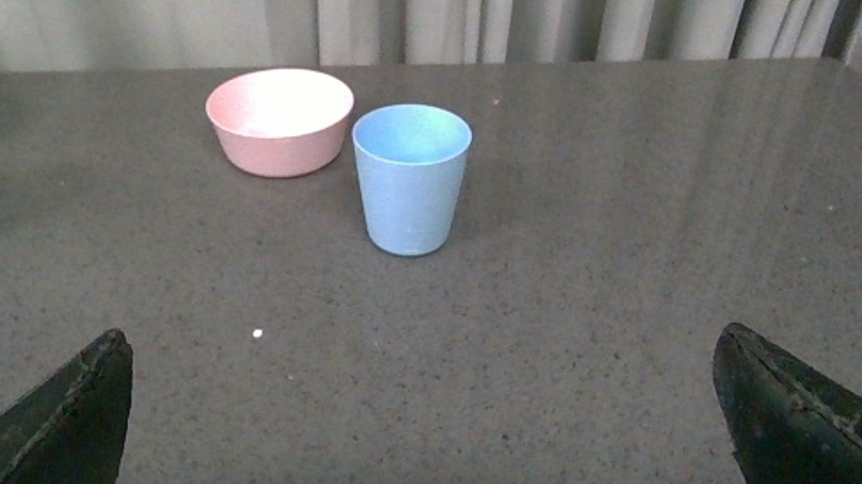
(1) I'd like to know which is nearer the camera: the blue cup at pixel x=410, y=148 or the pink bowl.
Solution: the blue cup
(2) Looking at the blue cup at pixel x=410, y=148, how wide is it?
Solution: The blue cup at pixel x=410, y=148: about 65 millimetres.
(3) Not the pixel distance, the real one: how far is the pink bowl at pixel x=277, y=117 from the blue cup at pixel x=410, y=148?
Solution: Roughly 174 millimetres.
